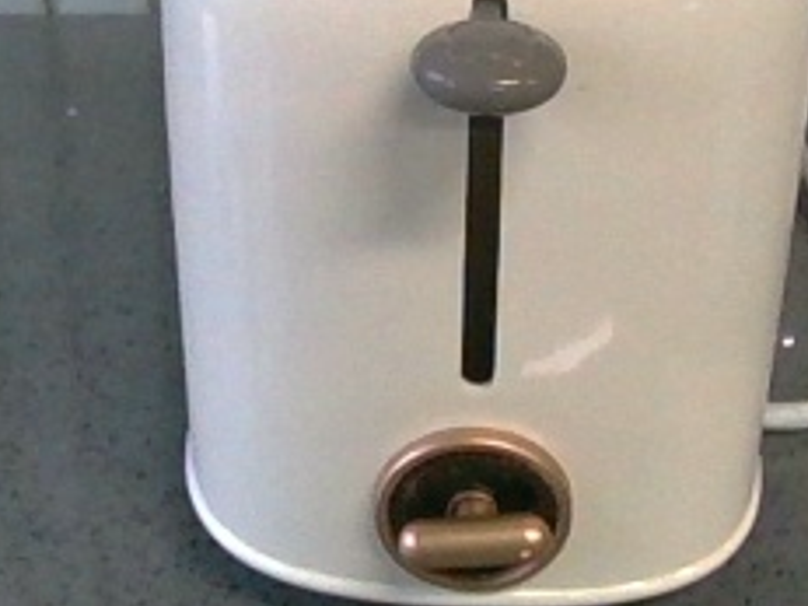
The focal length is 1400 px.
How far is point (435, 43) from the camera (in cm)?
21.0
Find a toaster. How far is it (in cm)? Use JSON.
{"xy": [487, 71], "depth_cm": 20.5}
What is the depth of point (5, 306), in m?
0.42
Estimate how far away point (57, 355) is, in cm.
39.8
